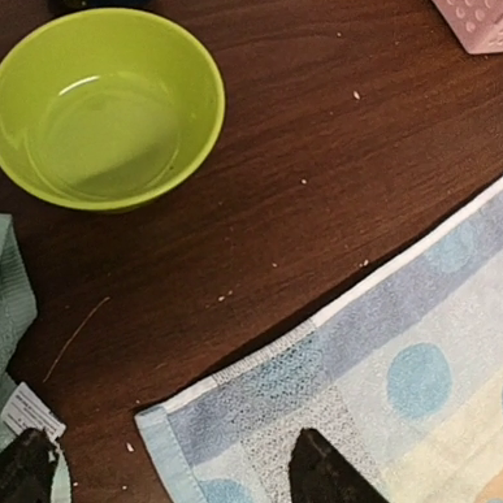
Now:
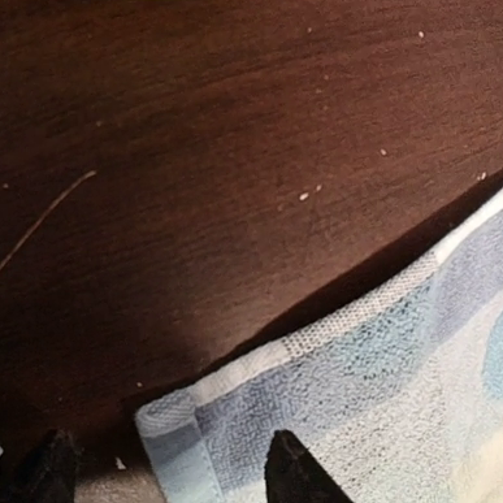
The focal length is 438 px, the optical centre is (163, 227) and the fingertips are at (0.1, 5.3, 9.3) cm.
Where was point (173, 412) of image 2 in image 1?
[155, 416]
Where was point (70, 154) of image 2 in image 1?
[96, 290]
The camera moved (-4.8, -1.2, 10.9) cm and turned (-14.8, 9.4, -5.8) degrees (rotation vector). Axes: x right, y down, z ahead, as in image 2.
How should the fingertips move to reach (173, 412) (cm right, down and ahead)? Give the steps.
Same point in image 1: (155, 416)
Lens distortion: too large to triangulate
Estimated depth ≈ 10.7 cm
Right of the camera ≈ 0.3 cm
Down from the camera ≈ 4.8 cm
Offset = (right, down, depth) - fingertips = (0.3, 4.8, 10.7) - (0.1, 5.3, 9.3) = (0.2, -0.5, 1.4) cm
Is that point where the fingertips would close? maybe
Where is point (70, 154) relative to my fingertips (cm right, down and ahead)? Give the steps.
Same point in image 1: (96, 290)
Lens distortion: small
With the camera's turn undone = (96, 290) rotated by (14.8, -9.4, 5.8) degrees = (19, 165)
Disparity in x = 19 - 70 = -51 px
Pixels from centre = 19 - 163 = -144 px
Depth = (focal length · move right - pixels from centre · move ahead) / disparity = (438 · (-4.8) - (-144) · 10.9) / (-51) = (-2102.4 - (-1569.6)) / (-51) = -532.8 / (-51) = 10.4 cm
Right of the camera = (x - centre x) · depth / focal length = (70 - 163) · 10.4 / 438 = -2.2 cm
Down from the camera = (y - centre y) · depth / focal length = (154 - 227) · 10.4 / 438 = -1.7 cm
Offset = (right, down, depth) - fingertips = (-2.2, -1.7, 10.4) - (0.1, 5.3, 9.3) = (-2.3, -7.0, 1.1) cm
Is that point where the fingertips would close? no
